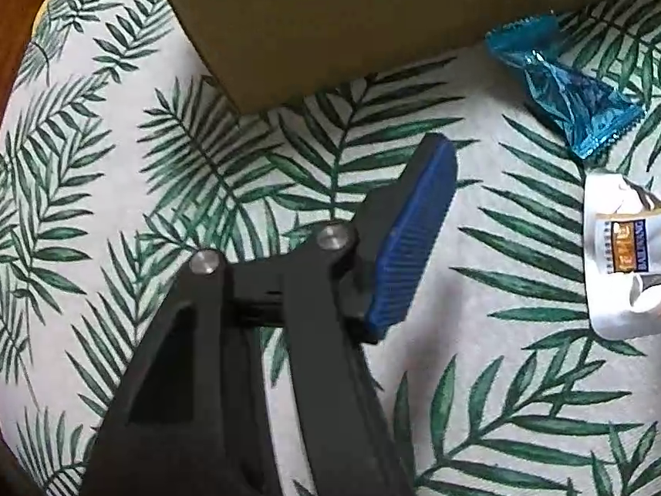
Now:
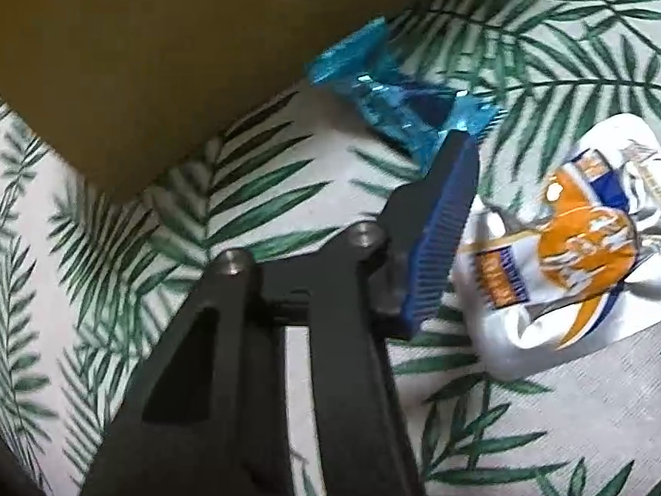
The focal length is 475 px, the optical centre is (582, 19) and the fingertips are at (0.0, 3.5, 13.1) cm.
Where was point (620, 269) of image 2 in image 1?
out of view
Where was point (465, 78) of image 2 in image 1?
[616, 79]
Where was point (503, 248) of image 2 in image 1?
[638, 220]
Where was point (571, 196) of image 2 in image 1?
out of view
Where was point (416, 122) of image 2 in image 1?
[576, 104]
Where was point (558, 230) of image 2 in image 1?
out of view
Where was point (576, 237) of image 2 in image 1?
out of view
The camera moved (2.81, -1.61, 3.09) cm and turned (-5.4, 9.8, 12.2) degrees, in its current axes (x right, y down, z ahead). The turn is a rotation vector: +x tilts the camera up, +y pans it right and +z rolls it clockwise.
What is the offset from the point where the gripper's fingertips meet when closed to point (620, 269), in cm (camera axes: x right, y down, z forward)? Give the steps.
Same point in image 1: out of view, so can't triangulate
Depth by eye ≈ 12.6 cm
Right of the camera ≈ 1.1 cm
Down from the camera ≈ 7.4 cm
From the fingertips = (right, down, depth) − fingertips = (1.1, 7.4, 12.6) − (0.0, 3.5, 13.1) = (1.1, 3.9, -0.5) cm
Between the fingers? no
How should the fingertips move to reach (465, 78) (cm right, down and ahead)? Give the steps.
Same point in image 1: (616, 79)
Lens distortion: small
Without the rotation = (616, 79) rotated by (5.4, -9.8, -12.2) degrees = (542, 34)
Parallax in x = 542 − 465 = 77 px
Pixels from centre = 542 − 582 = -40 px
Depth = (focal length × move right − pixels from centre × move ahead) ÷ parallax = (475 × 2.81 − (-40) × 3.09) ÷ 77 = (1334.75 − (-123.6)) ÷ 77 = 1458.35 ÷ 77 = 18.9 cm
Right of the camera = (x − centre x) × depth ÷ focal length = (465 − 582) × 18.9 ÷ 475 = -4.7 cm
Down from the camera = (y − centre y) × depth ÷ focal length = (78 − 19) × 18.9 ÷ 475 = 2.3 cm
From the fingertips = (right, down, depth) − fingertips = (-4.7, 2.3, 18.9) − (0.0, 3.5, 13.1) = (-4.7, -1.2, 5.8) cm
Between the fingers? no
